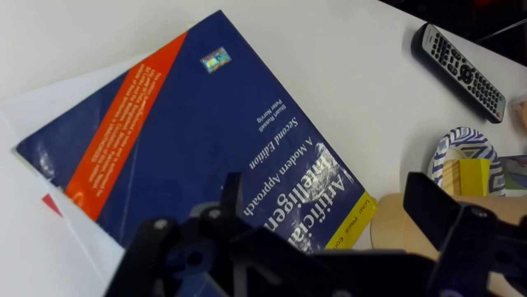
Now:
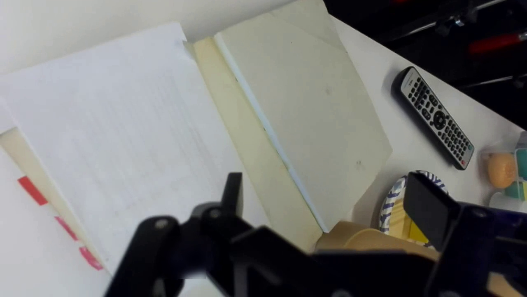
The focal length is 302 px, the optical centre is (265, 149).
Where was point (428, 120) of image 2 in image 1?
[455, 75]
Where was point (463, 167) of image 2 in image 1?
[499, 120]
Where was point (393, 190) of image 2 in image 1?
[439, 151]
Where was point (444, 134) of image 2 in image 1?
[473, 88]
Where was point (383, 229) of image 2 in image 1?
hidden
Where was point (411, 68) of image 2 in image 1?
[428, 25]
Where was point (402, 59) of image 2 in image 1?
[415, 18]
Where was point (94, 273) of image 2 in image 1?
hidden
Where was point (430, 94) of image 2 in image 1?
[451, 48]
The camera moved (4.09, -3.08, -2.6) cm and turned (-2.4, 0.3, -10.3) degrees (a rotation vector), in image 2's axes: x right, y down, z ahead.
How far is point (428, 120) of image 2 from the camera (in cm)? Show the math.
Match in image 1: (455, 75)
Lens distortion: small
With the camera's turn undone = (455, 75) rotated by (2.4, -0.3, 10.3) degrees = (466, 97)
Parallax in x = 466 - 428 = 38 px
Pixels from centre = 466 - 265 = 201 px
Depth = (focal length · move right - pixels from centre · move ahead) / parallax = (302 · 4.09 - 201 · (-2.6)) / 38 = (1235.18 - (-522.6)) / 38 = 1757.78 / 38 = 46.3 cm
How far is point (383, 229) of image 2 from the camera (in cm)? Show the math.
Match in image 1: hidden, so can't triangulate
Depth by eye ≈ 40.3 cm
